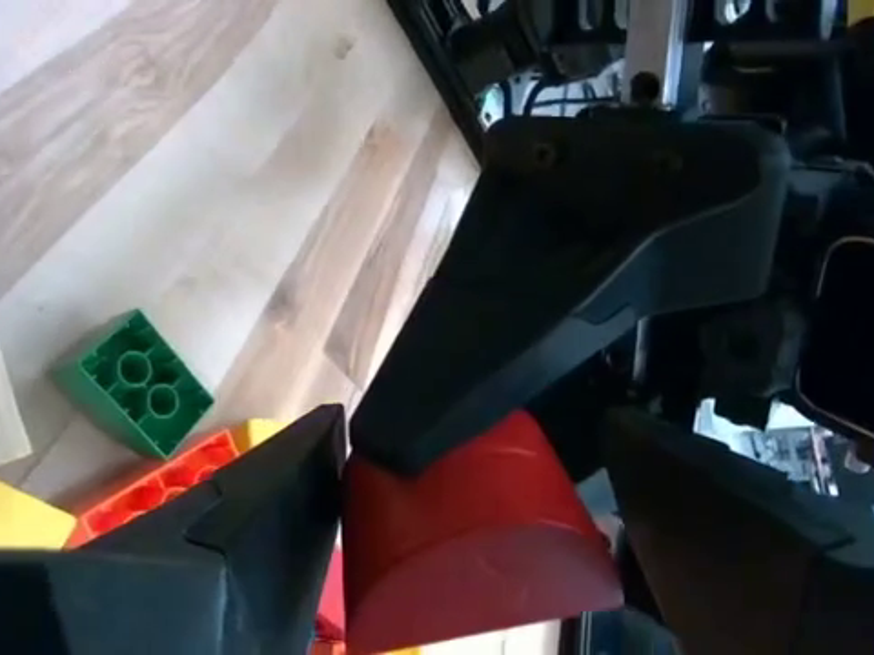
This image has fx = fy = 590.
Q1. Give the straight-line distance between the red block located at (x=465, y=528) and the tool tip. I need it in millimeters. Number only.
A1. 35

